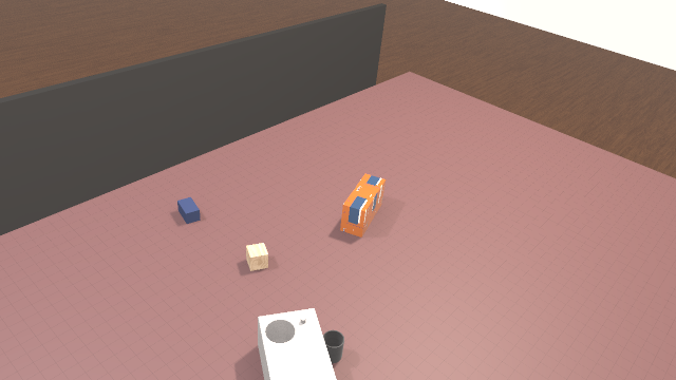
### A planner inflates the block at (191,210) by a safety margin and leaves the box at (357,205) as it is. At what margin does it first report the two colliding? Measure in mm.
Approximately 279 millimetres

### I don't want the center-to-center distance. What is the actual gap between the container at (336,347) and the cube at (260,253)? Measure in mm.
Approximately 201 millimetres

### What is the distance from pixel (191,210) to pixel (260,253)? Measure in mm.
Approximately 190 millimetres

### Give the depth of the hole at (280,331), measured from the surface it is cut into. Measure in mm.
Approximately 43 millimetres

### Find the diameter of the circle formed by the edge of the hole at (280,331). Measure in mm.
Approximately 43 millimetres

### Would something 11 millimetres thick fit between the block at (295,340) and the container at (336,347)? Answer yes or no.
No

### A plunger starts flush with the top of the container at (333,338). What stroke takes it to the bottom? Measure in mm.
Approximately 35 millimetres

